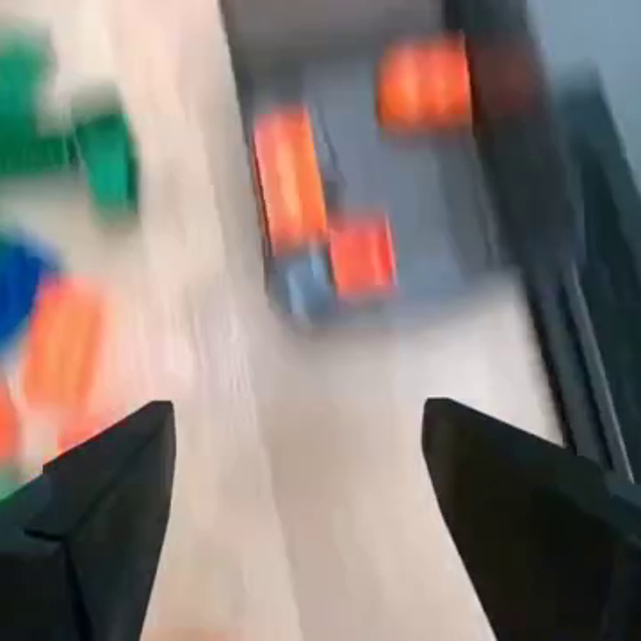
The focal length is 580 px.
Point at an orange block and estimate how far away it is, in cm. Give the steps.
Pixel: (296, 225)
Endpoints: (261, 184), (319, 174)
Span in pixels = sqrt((319 - 261)^2 + (184 - 174)^2) = 59 px
Real span ≈ 3.1 cm
Depth = focal length * real span / span in pixels = 580 * 3.1 / 59 = 30.5 cm
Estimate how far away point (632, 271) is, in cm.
30.2
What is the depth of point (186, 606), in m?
0.301
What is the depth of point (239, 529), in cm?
30.5
